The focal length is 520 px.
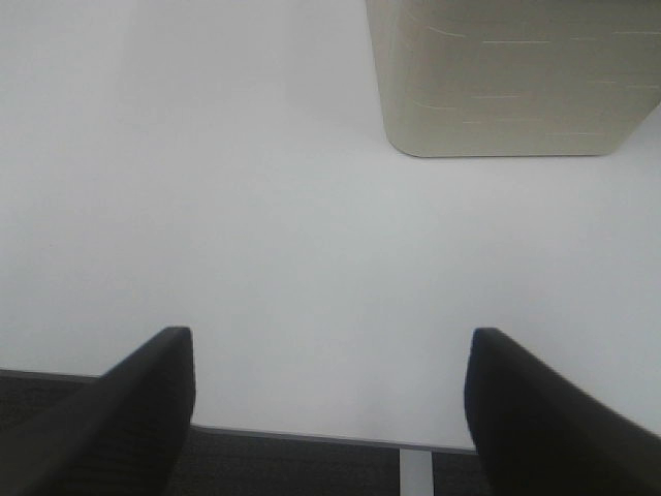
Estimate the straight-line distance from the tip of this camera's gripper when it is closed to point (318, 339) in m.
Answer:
0.241

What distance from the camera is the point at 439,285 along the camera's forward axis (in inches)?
15.09

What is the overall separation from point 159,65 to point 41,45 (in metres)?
0.115

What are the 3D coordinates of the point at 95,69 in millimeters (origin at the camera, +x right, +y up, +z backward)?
(-215, 147, -477)

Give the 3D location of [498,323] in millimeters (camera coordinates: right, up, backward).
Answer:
(119, -67, -370)

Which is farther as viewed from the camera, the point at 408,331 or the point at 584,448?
the point at 408,331

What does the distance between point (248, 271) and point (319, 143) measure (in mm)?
135

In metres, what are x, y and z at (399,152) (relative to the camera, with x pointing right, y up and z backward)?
(0.059, 0.068, -0.448)

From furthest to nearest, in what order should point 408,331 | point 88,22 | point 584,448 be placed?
point 88,22 > point 408,331 > point 584,448

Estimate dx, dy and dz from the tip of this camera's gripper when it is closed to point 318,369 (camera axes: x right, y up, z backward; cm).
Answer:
(-0.8, -6.2, -22.6)

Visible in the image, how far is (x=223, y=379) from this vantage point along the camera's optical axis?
13.38 inches

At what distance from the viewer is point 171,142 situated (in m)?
0.436

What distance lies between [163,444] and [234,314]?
26.6cm

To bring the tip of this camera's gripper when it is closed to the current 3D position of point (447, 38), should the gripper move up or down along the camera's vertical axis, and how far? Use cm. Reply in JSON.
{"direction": "up", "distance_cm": 15.2}

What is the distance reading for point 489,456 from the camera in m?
0.108

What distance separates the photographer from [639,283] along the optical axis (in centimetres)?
38.8

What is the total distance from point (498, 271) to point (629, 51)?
170 millimetres

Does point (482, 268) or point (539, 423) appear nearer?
point (539, 423)

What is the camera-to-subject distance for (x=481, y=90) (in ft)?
1.214

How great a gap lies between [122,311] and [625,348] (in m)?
0.348

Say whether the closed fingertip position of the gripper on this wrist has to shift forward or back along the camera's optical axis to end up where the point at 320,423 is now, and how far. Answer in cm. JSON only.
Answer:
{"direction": "forward", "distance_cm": 20.9}

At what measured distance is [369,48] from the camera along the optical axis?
0.514 metres

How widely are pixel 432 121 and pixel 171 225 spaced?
0.217m

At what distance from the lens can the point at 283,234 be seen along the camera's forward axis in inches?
15.75

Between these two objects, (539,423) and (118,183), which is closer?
(539,423)

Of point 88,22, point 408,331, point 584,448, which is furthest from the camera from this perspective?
point 88,22

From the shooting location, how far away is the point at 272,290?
374mm
